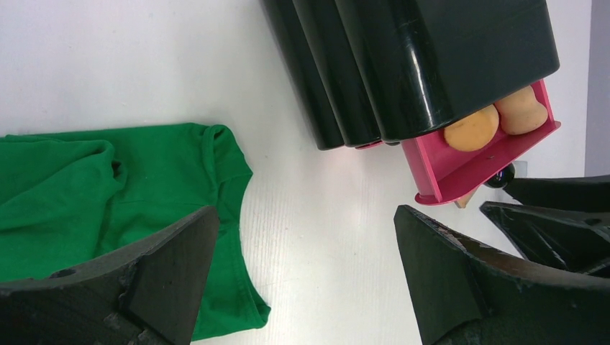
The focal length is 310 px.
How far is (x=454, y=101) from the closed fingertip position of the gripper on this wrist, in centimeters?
14.0

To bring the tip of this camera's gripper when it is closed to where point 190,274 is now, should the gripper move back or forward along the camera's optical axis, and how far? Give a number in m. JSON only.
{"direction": "back", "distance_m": 0.035}

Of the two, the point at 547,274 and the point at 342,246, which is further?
the point at 342,246

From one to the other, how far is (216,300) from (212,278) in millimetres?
22

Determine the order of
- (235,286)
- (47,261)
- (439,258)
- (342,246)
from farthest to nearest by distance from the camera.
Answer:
(342,246), (235,286), (47,261), (439,258)

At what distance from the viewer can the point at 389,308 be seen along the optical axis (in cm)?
42.3

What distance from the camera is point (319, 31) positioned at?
265mm

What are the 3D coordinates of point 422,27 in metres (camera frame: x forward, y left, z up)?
(0.209, -0.076, 0.099)

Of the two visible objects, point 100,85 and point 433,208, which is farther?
point 433,208

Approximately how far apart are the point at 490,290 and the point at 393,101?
0.548 feet

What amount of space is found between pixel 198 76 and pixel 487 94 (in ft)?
0.872

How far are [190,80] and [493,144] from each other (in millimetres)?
309

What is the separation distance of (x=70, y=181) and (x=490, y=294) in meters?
0.263

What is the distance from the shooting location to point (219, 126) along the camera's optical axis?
0.308m

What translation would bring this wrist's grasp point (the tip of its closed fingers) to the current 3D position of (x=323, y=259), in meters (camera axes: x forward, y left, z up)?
(0.231, -0.018, -0.087)

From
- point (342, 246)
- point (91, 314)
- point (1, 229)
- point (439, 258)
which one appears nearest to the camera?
point (91, 314)

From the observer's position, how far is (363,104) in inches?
10.19

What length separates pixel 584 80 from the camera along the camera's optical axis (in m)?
0.618

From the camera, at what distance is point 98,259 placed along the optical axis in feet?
0.283

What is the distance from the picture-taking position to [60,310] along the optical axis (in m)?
0.055

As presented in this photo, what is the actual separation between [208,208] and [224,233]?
0.623 ft

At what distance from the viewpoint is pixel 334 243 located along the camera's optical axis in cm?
38.7

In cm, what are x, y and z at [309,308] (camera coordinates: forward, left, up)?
(37.4, 0.0, -16.3)

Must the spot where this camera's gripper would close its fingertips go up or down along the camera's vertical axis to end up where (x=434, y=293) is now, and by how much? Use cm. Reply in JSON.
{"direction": "down", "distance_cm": 2.2}

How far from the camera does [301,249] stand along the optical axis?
36.8 centimetres

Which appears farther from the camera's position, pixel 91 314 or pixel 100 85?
pixel 100 85

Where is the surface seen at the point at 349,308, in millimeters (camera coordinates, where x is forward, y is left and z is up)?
(397, -51, -173)
